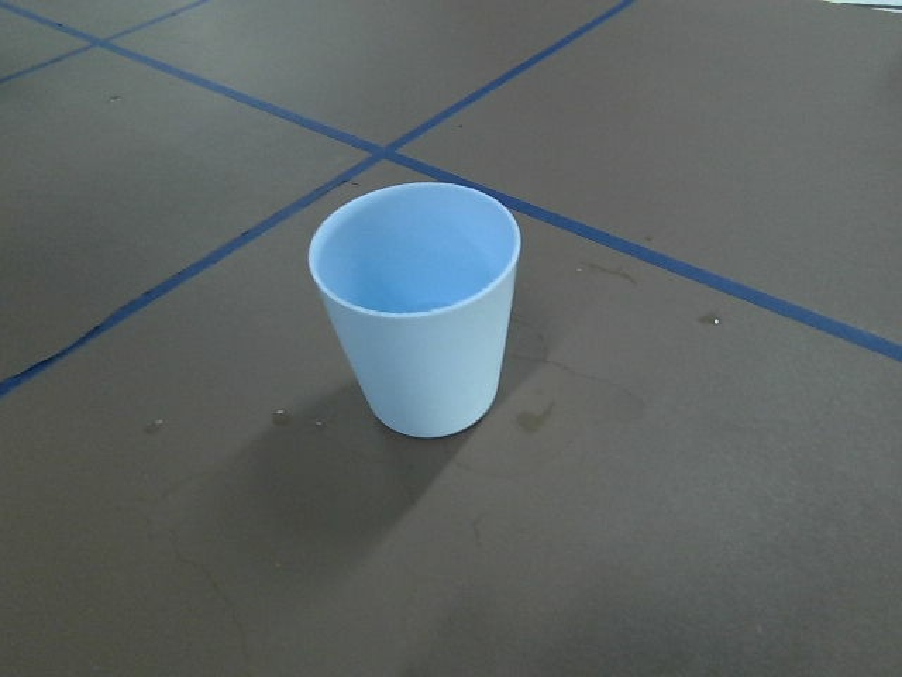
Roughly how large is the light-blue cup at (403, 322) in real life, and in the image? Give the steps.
True size: about 10.0 cm
Edges: (388, 426), (424, 182)
Size in pixels = sqrt((424 - 388)^2 + (426 - 182)^2) = 247 px
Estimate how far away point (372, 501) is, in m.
0.25
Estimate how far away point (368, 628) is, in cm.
22.1
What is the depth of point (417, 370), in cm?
23.3
